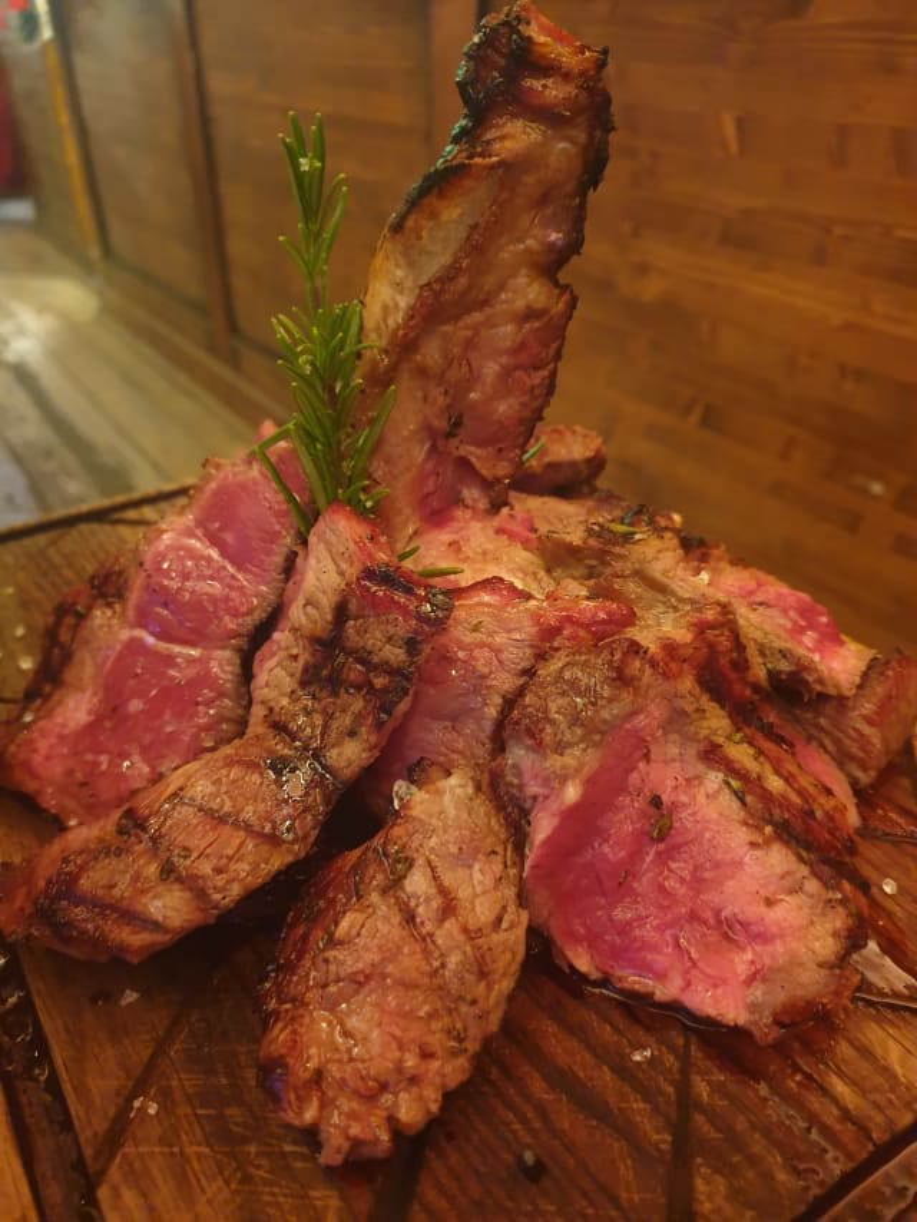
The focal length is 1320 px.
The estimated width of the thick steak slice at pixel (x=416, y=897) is 4.1 cm.
